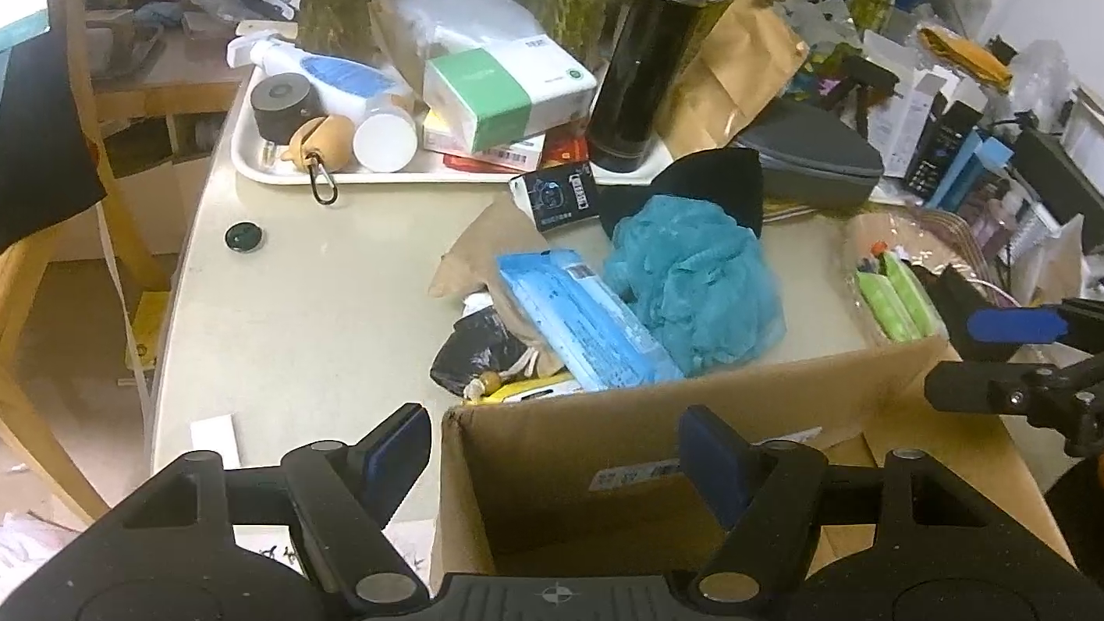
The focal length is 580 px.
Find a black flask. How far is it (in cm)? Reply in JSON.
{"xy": [654, 60], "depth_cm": 49.3}
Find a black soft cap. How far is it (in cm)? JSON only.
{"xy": [713, 189], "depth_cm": 43.6}
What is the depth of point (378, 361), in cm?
37.2
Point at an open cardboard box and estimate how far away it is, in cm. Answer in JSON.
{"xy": [639, 427], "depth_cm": 20.9}
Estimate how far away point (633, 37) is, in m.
0.486
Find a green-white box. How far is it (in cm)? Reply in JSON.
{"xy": [505, 95], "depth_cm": 47.0}
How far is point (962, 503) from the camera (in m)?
0.070
